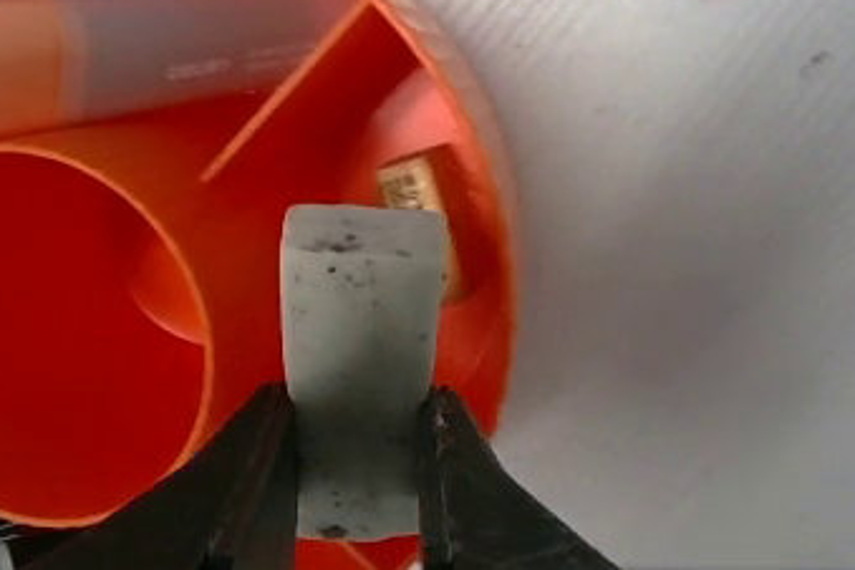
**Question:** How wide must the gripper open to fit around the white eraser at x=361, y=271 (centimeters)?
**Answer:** roughly 2 cm

